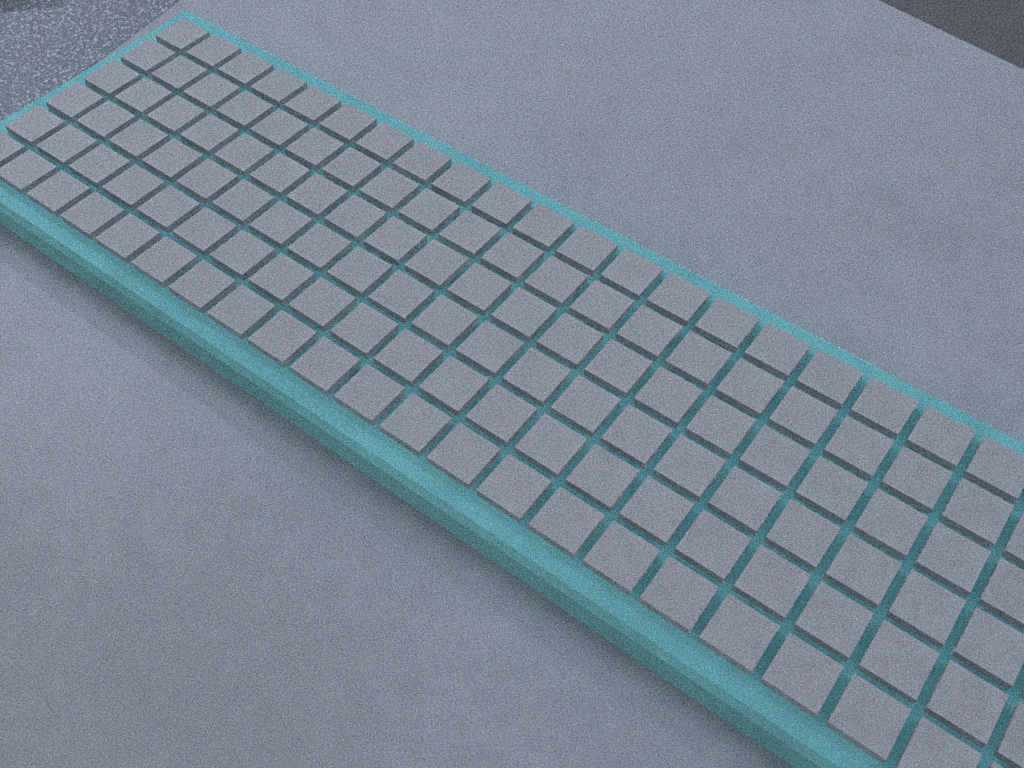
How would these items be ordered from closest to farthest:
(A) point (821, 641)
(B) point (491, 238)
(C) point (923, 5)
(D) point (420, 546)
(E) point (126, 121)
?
(A) point (821, 641) < (D) point (420, 546) < (B) point (491, 238) < (E) point (126, 121) < (C) point (923, 5)

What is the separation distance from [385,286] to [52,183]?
0.14 m

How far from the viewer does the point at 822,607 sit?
0.28m

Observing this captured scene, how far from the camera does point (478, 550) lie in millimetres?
302

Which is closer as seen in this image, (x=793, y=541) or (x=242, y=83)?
(x=793, y=541)

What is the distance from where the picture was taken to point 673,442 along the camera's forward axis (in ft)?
1.03

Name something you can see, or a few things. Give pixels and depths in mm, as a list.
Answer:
- keyboard (555,398): 322 mm

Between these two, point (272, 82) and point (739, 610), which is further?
point (272, 82)

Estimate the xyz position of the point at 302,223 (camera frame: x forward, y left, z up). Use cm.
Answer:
(36.4, 7.6, 5.8)

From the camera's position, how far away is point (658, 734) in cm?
27.3

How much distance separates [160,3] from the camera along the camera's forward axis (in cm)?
47.3

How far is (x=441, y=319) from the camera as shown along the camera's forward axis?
33.8 cm

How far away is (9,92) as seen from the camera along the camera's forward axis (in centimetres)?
43.2

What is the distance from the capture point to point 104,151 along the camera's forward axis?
1.263 ft

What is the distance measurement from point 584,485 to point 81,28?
0.33 meters

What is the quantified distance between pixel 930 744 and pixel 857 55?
32.1cm

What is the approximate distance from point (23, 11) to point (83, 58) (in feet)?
0.17

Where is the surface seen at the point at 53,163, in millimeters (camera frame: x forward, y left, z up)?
(385, 175, 84)
